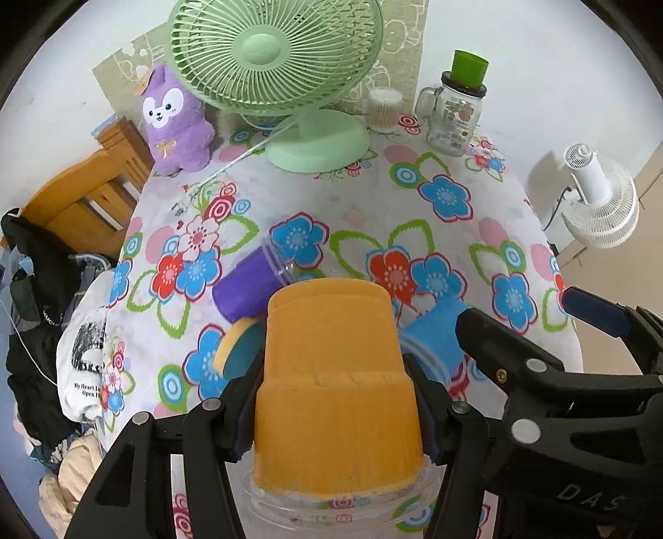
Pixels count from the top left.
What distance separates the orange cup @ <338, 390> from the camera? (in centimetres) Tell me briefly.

6.9 cm, roughly.

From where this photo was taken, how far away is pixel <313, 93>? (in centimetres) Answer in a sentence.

It's roughly 21.2 cm from the lens.

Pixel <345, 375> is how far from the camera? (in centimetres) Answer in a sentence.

It's about 7.2 cm away.

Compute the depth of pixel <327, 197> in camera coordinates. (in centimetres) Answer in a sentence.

I'd estimate 33.5 cm.

